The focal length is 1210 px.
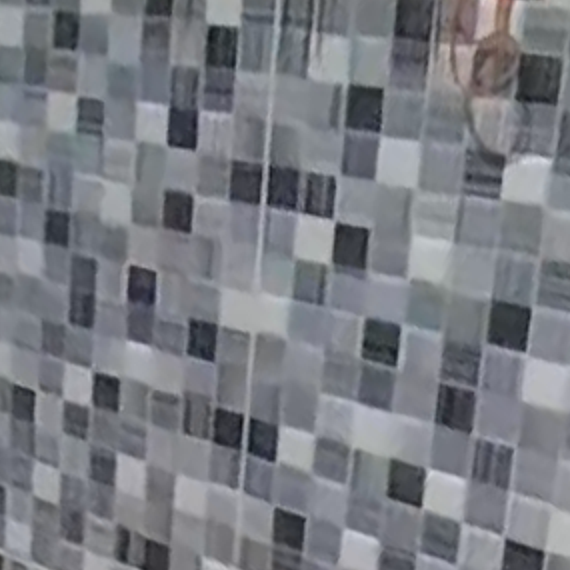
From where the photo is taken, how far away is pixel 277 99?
2.162 feet

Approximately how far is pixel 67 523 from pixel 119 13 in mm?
327

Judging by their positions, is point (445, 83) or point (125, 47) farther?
point (125, 47)

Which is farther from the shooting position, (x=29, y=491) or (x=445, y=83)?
(x=29, y=491)

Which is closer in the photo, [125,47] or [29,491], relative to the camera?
[125,47]

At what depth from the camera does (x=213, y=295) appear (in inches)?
27.65

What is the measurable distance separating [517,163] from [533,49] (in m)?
0.055

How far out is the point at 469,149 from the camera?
0.596 metres

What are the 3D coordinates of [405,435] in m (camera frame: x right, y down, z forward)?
(0.064, 0.080, 0.642)

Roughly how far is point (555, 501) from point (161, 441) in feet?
0.835

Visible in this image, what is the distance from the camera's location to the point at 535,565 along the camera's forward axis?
610mm

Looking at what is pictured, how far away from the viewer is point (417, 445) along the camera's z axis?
63.8cm

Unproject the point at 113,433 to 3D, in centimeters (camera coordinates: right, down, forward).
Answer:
(-10.7, 9.2, 76.6)

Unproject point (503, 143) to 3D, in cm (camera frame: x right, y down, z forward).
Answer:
(10.6, -6.9, 58.8)

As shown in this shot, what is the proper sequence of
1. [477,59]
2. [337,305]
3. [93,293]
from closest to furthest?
[477,59] → [337,305] → [93,293]

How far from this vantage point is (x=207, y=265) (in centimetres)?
69.8

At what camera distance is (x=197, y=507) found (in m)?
0.736

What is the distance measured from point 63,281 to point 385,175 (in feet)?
0.783

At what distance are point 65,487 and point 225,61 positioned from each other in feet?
0.995

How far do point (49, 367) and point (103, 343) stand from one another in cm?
5.0

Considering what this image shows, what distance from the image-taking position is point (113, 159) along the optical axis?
723 millimetres

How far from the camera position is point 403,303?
63.2 centimetres

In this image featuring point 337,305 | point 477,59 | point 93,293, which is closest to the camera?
point 477,59
